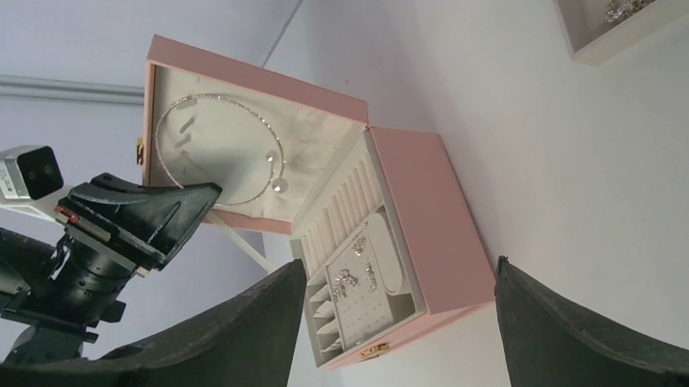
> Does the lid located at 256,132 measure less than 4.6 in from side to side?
no
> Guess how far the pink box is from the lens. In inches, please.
about 14.9 in
